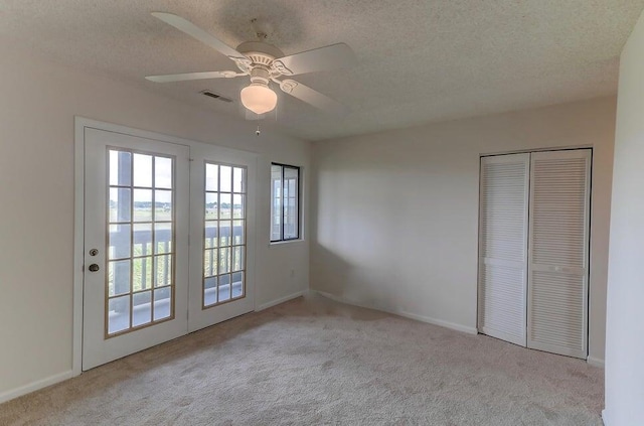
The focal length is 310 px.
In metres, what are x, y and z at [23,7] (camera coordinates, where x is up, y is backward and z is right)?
(1.13, -1.71, -1.64)

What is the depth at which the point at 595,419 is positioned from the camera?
2.11 meters

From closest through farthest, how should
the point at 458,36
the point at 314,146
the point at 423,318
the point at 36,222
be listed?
the point at 458,36 → the point at 36,222 → the point at 423,318 → the point at 314,146

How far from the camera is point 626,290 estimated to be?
1737mm

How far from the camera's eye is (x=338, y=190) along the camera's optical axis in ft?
15.5

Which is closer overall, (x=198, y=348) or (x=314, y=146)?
(x=198, y=348)

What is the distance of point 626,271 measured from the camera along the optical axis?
1.75m

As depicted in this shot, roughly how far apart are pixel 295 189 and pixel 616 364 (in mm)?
3981

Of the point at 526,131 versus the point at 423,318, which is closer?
the point at 526,131

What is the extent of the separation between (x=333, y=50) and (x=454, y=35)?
0.98m

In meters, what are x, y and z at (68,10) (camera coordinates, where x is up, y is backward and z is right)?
(1.11, -1.72, -1.39)

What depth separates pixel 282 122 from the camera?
3.92 metres

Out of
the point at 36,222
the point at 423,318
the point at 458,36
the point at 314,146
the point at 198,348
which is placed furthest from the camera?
the point at 314,146

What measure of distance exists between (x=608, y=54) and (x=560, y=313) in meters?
2.31

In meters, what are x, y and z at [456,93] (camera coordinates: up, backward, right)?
(1.09, -2.84, 1.22)

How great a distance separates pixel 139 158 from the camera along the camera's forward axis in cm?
293

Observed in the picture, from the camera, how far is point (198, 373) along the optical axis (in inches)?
103

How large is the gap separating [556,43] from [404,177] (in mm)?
2228

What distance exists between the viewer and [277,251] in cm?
449

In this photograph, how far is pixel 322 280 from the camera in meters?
4.92

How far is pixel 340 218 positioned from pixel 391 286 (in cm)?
123

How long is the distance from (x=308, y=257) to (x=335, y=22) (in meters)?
3.74

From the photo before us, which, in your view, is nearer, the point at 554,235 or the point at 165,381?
the point at 165,381
